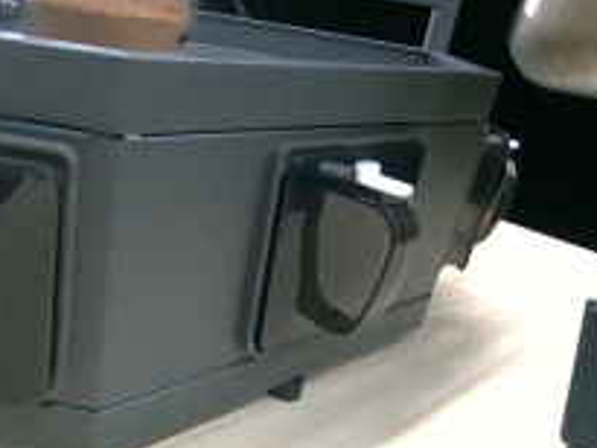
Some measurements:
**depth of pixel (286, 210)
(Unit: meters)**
Measured from the camera, pixel (286, 210) is 0.184 m away.

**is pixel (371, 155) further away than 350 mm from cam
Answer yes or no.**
No

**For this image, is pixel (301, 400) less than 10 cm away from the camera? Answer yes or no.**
No

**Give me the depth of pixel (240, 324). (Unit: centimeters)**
In this image, the depth of pixel (240, 324) is roughly 19.5 cm.

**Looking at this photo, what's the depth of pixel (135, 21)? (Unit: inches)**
In this image, the depth of pixel (135, 21) is roughly 6.8 in.

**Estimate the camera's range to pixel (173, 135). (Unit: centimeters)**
The camera is separated from pixel (173, 135) by 14.9 cm.

